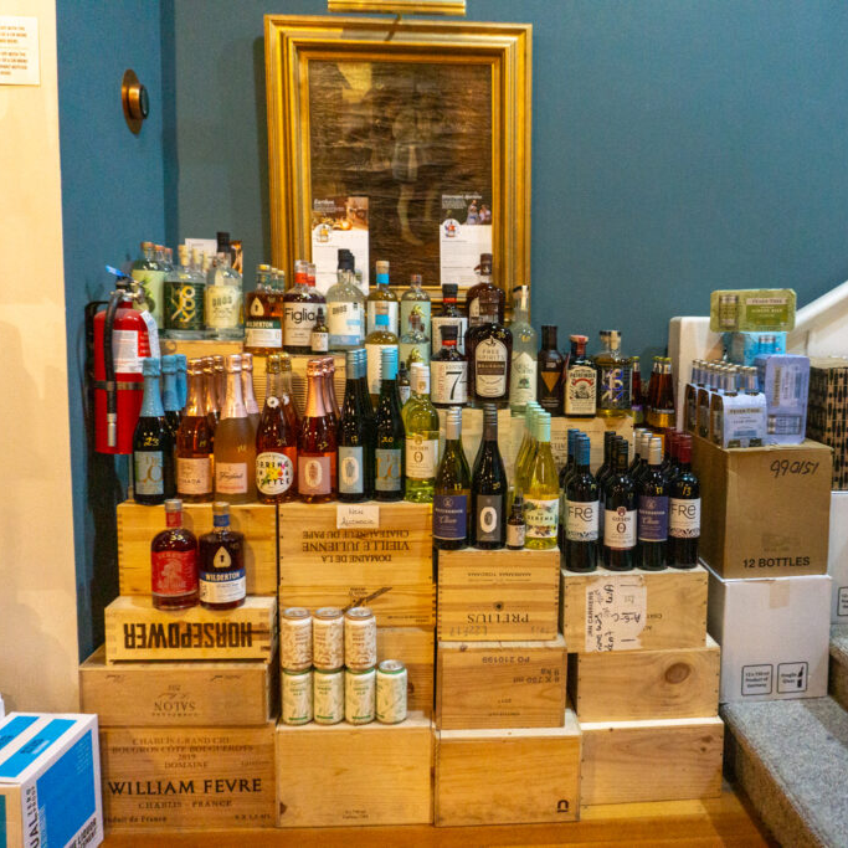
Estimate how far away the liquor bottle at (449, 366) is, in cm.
228.3
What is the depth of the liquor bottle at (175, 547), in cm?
198.0
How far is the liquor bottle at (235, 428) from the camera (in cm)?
209.2
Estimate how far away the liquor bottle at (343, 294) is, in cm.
227.3
